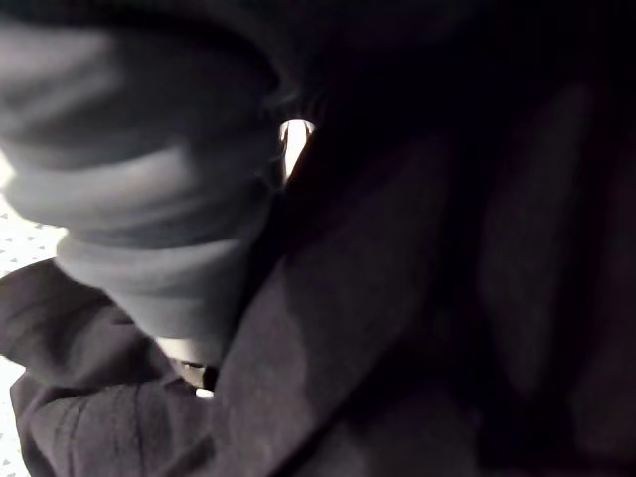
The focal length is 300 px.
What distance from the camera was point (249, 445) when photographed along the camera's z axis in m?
0.088

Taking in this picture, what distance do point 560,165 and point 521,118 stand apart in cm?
1.5

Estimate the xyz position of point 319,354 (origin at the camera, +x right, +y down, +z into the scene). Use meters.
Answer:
(0.002, 0.024, 0.068)

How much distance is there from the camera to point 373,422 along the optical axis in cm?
6.9

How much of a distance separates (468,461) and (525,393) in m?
0.020

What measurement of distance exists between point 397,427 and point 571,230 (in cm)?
5.9

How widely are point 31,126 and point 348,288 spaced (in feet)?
0.225

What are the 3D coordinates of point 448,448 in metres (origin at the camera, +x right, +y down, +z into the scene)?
(0.030, 0.044, 0.065)

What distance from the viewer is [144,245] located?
0.219ft

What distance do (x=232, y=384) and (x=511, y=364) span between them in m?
0.073

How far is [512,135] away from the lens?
7.3cm

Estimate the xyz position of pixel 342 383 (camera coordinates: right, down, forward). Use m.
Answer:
(0.007, 0.030, 0.067)

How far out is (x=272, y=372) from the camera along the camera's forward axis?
7.7cm

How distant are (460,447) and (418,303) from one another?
0.105 ft

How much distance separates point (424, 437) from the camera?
6.7 centimetres

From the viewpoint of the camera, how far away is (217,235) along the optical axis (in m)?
0.069

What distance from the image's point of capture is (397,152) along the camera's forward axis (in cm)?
7.6

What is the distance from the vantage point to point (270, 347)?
0.074 m
